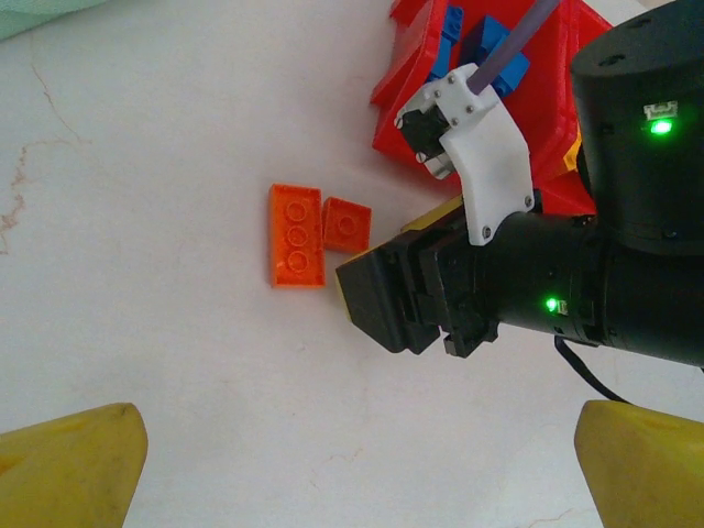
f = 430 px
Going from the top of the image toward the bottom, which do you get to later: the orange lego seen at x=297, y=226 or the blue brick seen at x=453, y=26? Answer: The orange lego.
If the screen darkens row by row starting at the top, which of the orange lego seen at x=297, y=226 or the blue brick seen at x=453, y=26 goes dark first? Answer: The blue brick.
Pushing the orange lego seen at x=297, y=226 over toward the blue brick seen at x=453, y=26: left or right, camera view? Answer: Right.
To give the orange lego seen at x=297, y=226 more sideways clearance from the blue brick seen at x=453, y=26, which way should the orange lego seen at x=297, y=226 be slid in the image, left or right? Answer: Left.
